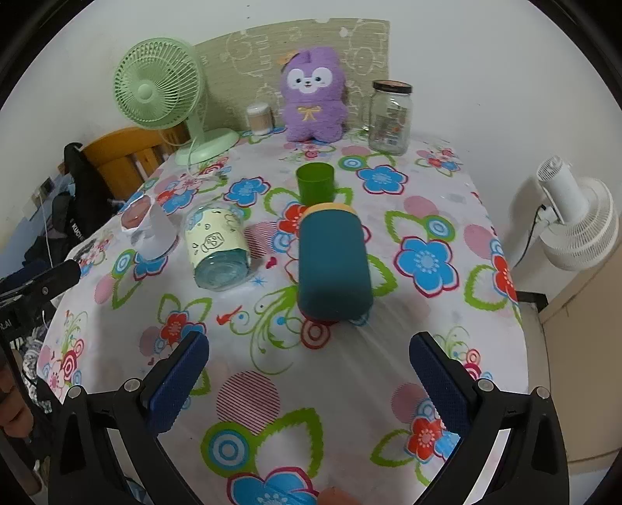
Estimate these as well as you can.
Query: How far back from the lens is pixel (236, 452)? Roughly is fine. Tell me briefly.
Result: From the viewpoint of this photo, pixel (236, 452) is 14 centimetres away.
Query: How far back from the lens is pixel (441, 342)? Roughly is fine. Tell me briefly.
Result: From the viewpoint of this photo, pixel (441, 342) is 19 centimetres away.
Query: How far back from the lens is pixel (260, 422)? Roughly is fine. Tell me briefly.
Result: From the viewpoint of this photo, pixel (260, 422) is 16 centimetres away.
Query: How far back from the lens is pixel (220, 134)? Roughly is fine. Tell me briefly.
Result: From the viewpoint of this photo, pixel (220, 134) is 50 centimetres away.
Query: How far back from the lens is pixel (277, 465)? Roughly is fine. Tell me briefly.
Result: From the viewpoint of this photo, pixel (277, 465) is 14 centimetres away.
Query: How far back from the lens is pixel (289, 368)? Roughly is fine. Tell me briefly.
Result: From the viewpoint of this photo, pixel (289, 368) is 19 centimetres away.
